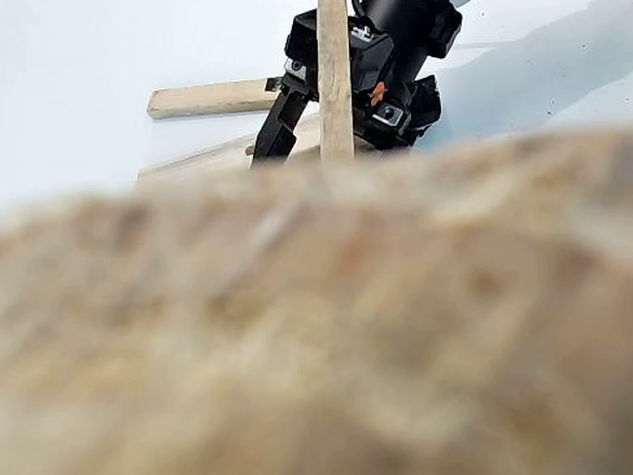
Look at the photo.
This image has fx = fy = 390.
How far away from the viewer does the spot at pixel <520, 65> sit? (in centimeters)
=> 27.8 cm.
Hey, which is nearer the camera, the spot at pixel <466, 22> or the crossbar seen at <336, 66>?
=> The crossbar seen at <336, 66>.
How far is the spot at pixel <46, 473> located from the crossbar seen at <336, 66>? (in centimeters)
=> 17.8 cm.
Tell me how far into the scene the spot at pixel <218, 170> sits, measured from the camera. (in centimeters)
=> 30.5 cm.
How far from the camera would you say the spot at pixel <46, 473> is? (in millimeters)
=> 67 mm.
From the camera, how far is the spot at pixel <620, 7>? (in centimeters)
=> 27.6 cm.
